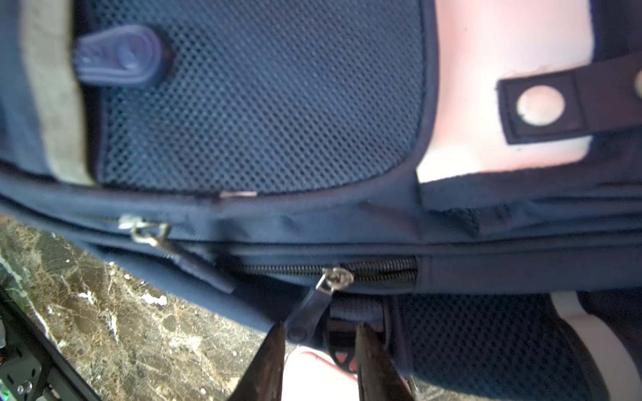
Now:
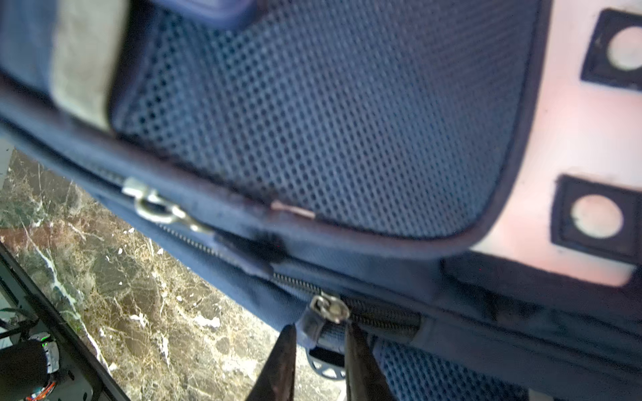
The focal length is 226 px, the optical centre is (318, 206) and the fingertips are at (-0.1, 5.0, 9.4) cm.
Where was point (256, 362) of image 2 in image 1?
[201, 339]
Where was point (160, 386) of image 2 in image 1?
[109, 362]
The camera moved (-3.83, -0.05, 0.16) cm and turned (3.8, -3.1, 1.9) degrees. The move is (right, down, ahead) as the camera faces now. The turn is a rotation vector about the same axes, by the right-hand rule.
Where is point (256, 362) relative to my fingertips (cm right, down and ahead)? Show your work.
In image 1: (201, 339)
Lens distortion: small
Without the rotation = (201, 339) rotated by (-3.8, 3.1, -1.9) degrees = (216, 360)
Shift in x = 216 - 256 = -40 px
Pixels from centre = 216 - 318 = -102 px
Depth = (focal length × move right - pixels from centre × move ahead) / shift = (226 × (-3.83) - (-102) × 0.16) / (-40) = (-865.58 - (-16.32)) / (-40) = -849.26 / (-40) = 21.2 cm
Right of the camera ≈ -5.9 cm
Down from the camera ≈ 13.7 cm
From the fingertips = (right, down, depth) - fingertips = (-5.9, 13.7, 21.2) - (-0.1, 5.0, 9.4) = (-5.8, 8.7, 11.8) cm
Between the fingers? no
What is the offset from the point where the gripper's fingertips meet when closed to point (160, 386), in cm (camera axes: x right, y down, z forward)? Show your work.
In image 1: (109, 362)
Lens distortion: small
Without the rotation = (109, 362) rotated by (-3.8, 3.1, -1.9) degrees = (127, 384)
Shift in x = 127 - 160 = -33 px
Pixels from centre = 127 - 318 = -191 px
Depth = (focal length × move right - pixels from centre × move ahead) / shift = (226 × (-3.83) - (-191) × 0.16) / (-33) = (-865.58 - (-30.56)) / (-33) = -835.02 / (-33) = 25.3 cm
Right of the camera ≈ -17.9 cm
Down from the camera ≈ 19.0 cm
From the fingertips = (right, down, depth) - fingertips = (-17.9, 19.0, 25.3) - (-0.1, 5.0, 9.4) = (-17.8, 14.0, 15.9) cm
Between the fingers? no
